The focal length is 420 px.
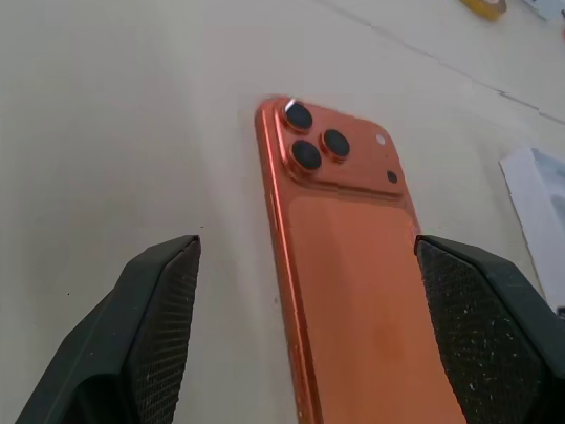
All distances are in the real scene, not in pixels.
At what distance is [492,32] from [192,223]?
1.344 feet

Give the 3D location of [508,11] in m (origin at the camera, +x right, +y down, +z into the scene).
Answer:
(0.265, -0.235, 0.485)

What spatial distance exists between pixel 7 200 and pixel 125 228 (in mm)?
34

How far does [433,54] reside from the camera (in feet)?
1.05

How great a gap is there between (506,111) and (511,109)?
11 millimetres

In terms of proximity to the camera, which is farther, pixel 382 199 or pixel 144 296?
pixel 382 199

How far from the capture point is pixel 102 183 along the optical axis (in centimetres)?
13.3

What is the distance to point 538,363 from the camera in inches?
2.29

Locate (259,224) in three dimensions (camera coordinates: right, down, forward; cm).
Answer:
(-0.9, 0.5, 16.0)

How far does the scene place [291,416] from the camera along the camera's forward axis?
5.14 inches

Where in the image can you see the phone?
(354, 275)

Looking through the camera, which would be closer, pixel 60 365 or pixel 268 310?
pixel 60 365

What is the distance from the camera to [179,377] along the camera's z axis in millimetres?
83

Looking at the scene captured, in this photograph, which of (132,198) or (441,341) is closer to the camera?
(441,341)

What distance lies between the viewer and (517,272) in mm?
75

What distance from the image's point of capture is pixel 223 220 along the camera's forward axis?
0.15 metres

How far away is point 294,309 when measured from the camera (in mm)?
144

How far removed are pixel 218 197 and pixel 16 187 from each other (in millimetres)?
66
